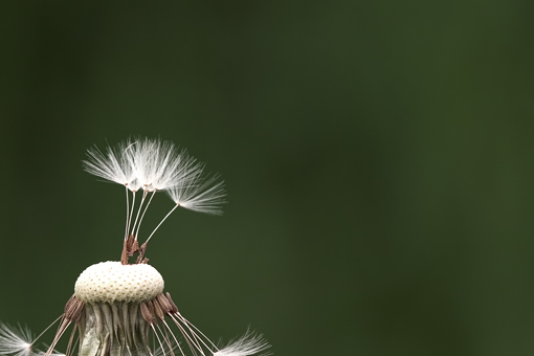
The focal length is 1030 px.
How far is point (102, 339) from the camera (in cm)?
13.4
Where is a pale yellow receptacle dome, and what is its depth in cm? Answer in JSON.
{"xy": [118, 283], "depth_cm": 13.1}
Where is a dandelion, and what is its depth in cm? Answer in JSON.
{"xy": [127, 340], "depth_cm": 13.5}
